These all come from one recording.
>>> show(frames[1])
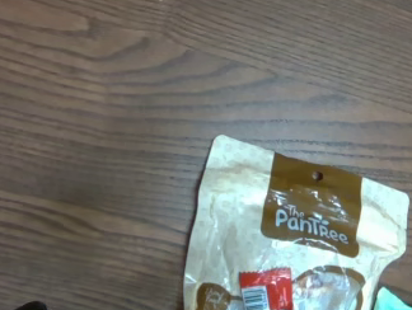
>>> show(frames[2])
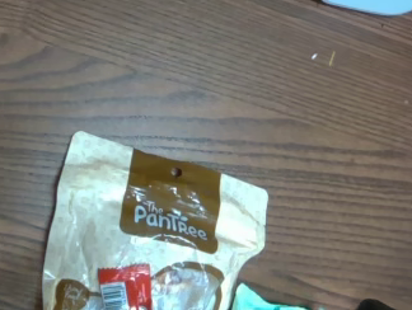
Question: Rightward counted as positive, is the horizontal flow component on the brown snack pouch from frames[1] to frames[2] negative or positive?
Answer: negative

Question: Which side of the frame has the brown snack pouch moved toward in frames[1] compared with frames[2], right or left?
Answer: right

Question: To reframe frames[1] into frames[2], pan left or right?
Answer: right

